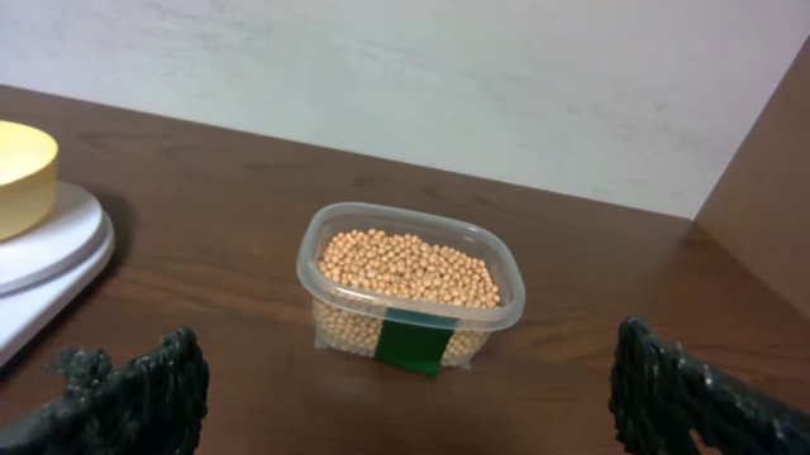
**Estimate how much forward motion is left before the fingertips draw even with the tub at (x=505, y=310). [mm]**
about 147 millimeters

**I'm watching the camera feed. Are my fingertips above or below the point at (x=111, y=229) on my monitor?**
below

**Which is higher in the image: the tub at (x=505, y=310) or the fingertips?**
the tub at (x=505, y=310)

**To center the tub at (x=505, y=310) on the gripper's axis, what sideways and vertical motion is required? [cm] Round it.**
right 7 centimeters, down 9 centimeters

